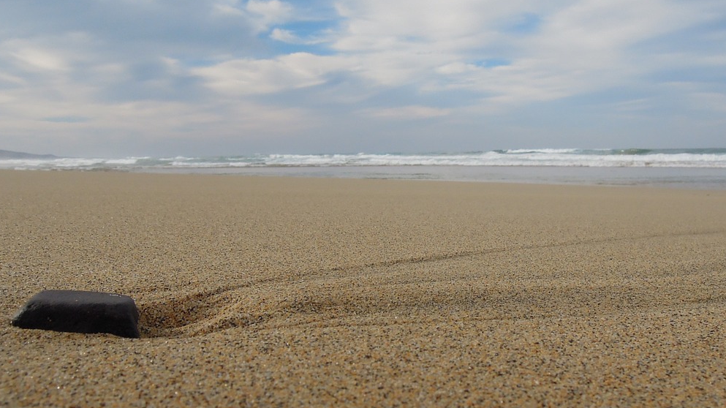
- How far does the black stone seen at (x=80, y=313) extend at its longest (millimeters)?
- It comes to about 50 millimeters.
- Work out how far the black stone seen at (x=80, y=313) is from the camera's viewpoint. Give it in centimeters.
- Estimated at 24.9 centimeters.
